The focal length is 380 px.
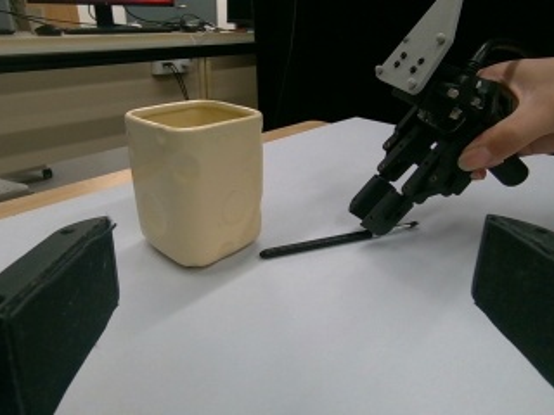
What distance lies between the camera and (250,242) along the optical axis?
0.310m

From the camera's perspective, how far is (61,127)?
4.335 feet

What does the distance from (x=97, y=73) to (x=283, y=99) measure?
0.727 metres

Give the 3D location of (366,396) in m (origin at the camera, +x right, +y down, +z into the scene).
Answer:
(0.045, 0.096, 0.192)

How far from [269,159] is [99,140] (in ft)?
3.870

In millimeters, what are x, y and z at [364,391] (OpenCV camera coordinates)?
(44, 94, 195)

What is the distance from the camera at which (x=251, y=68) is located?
1.831 m

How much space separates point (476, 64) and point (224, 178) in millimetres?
192

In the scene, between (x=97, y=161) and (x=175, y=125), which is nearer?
(x=175, y=125)

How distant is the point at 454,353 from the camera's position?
220 millimetres

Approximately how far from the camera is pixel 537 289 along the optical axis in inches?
3.01

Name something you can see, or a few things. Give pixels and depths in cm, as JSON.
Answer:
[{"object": "table", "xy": [276, 344], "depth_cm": 22.0}, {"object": "cup", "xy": [196, 180], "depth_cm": 24.3}, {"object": "brush", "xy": [319, 244], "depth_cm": 31.4}]

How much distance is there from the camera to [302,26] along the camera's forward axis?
4.902 ft

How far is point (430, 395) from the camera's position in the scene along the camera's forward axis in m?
0.195

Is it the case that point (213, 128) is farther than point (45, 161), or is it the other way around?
point (45, 161)

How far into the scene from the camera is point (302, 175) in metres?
0.464

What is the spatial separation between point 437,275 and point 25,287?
0.280 metres

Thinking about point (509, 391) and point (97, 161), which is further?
point (97, 161)
